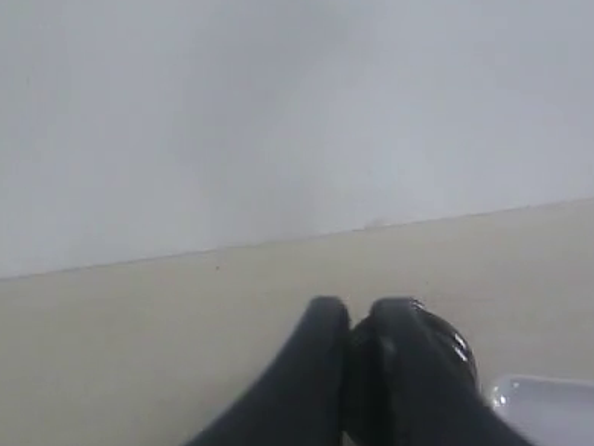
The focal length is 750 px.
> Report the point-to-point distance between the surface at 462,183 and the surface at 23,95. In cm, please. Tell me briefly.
Straight line: 41.1 cm.
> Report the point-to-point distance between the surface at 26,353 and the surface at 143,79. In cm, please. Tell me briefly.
Straight line: 22.5 cm.
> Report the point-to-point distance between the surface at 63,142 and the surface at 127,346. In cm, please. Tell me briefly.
Straight line: 17.3 cm.
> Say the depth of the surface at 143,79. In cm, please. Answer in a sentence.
Its depth is about 61.4 cm.
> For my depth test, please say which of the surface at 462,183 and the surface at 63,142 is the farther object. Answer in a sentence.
The surface at 462,183, it's more distant.
